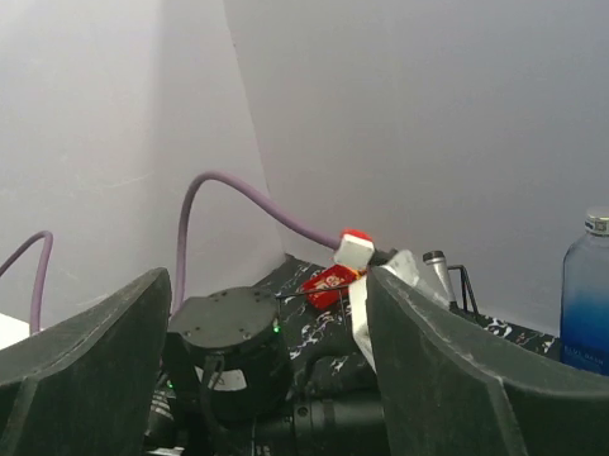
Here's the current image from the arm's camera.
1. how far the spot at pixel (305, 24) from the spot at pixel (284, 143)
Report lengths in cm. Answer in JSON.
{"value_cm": 26.5}
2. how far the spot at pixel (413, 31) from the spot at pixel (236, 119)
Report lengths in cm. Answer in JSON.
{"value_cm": 44.9}
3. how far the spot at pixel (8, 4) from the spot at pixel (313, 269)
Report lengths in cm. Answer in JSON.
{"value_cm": 78.0}
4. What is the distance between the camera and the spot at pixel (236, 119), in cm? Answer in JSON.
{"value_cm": 108.6}
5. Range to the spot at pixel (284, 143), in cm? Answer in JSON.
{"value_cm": 108.9}
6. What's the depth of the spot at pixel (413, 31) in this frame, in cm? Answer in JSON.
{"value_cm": 78.2}
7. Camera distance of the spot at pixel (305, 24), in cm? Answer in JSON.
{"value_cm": 91.3}
